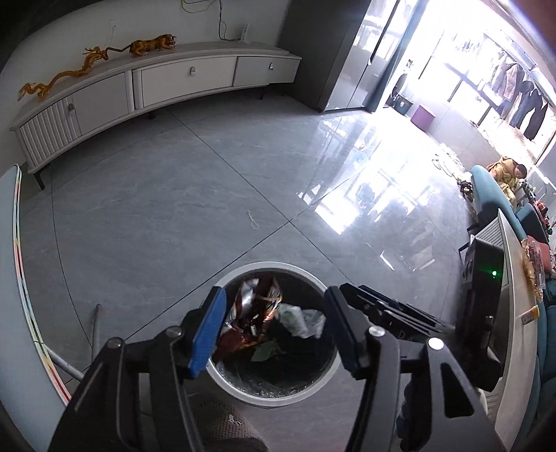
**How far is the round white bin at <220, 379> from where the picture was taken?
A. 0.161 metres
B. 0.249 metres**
B. 0.249 metres

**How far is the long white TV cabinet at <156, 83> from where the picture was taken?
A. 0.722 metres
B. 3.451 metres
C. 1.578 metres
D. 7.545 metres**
A. 0.722 metres

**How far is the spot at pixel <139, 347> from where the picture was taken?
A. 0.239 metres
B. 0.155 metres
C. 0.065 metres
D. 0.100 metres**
C. 0.065 metres

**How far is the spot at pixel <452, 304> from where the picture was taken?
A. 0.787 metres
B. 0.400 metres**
A. 0.787 metres

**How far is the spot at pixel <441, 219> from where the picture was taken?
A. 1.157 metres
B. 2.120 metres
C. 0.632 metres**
A. 1.157 metres

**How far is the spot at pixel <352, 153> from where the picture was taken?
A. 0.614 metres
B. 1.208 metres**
B. 1.208 metres

